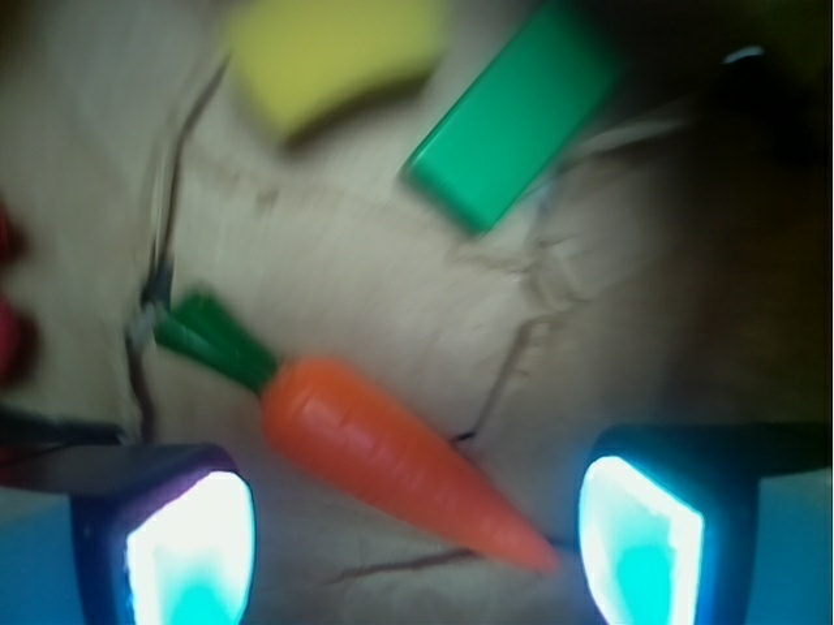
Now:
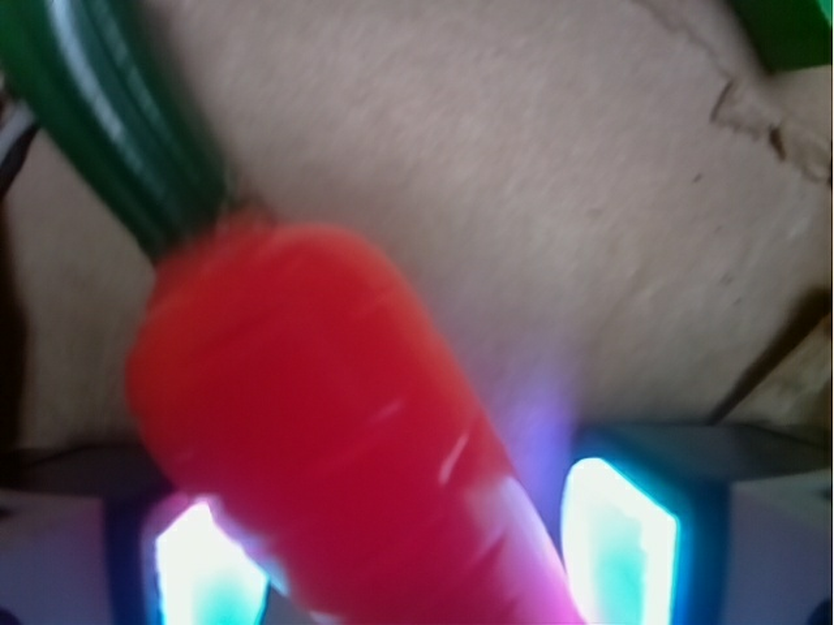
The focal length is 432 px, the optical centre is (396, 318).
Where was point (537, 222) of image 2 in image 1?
[381, 321]
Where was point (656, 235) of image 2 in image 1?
[435, 315]
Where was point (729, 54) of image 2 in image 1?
[452, 230]
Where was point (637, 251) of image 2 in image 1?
[429, 324]
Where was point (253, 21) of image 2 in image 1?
[248, 268]
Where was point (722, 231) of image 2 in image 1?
[467, 306]
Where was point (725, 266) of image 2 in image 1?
[473, 321]
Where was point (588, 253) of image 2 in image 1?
[406, 329]
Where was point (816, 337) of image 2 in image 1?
[532, 342]
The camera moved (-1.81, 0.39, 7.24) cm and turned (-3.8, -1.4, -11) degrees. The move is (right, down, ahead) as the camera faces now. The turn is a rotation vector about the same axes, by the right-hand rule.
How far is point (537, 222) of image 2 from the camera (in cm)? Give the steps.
Same point in image 1: (381, 321)
Lens distortion: small
Corrected for the turn = (381, 321) rotated by (3.8, 1.4, 11) degrees = (394, 291)
Shift in x = 394 - 537 = -143 px
Pixels from centre = 394 - 396 = -2 px
Depth = (focal length * move right - pixels from centre * move ahead) / shift = (432 * (-1.81) - (-2) * 7.24) / (-143) = (-781.92 - (-14.48)) / (-143) = -767.44 / (-143) = 5.4 cm
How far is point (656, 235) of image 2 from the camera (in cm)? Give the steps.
Same point in image 1: (435, 315)
Lens distortion: small
Corrected for the turn = (435, 315) rotated by (3.8, 1.4, 11) degrees = (448, 295)
Shift in x = 448 - 656 = -208 px
Pixels from centre = 448 - 396 = 52 px
Depth = (focal length * move right - pixels from centre * move ahead) / shift = (432 * (-1.81) - 52 * 7.24) / (-208) = (-781.92 - 376.48) / (-208) = -1158.4 / (-208) = 5.6 cm
